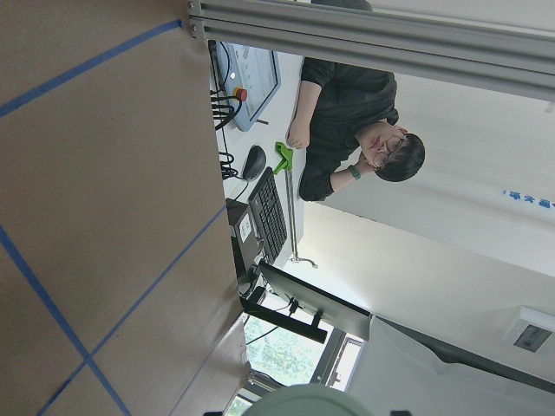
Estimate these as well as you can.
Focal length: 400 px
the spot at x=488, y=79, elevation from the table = 420 millimetres
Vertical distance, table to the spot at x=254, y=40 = 112 millimetres
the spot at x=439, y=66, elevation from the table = 362 millimetres
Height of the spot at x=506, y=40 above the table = 424 millimetres
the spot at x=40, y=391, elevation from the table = 0 millimetres
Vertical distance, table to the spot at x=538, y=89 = 473 millimetres
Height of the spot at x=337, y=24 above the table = 230 millimetres
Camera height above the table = 410 millimetres
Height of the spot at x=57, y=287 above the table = 0 millimetres
